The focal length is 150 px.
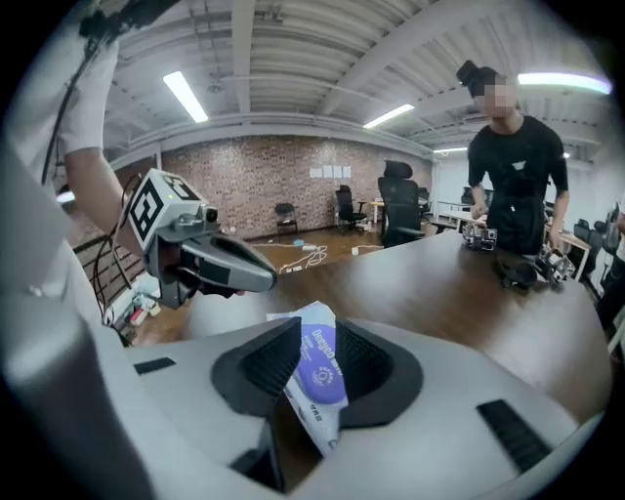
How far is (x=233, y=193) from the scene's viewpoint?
2.942 m

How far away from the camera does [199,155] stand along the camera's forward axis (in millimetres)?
2402

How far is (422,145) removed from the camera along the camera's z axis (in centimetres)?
374.6

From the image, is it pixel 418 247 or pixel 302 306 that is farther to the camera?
pixel 418 247

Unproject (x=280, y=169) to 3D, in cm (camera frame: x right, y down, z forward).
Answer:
(-74.9, -175.6, 312.9)

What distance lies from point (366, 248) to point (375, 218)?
2122 millimetres

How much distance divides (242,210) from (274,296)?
3.316 metres

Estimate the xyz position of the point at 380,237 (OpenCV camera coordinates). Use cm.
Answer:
(147.8, -17.4, 308.0)

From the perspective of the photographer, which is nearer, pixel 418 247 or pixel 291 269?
pixel 418 247

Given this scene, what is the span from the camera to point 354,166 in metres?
3.702

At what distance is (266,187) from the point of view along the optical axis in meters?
3.142

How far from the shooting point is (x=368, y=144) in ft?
11.942

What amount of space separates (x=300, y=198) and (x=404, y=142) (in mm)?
3628

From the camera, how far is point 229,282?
0.138m

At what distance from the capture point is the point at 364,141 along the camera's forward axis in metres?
3.509

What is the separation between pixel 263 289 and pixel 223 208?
3.527 meters

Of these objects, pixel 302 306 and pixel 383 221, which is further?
pixel 383 221
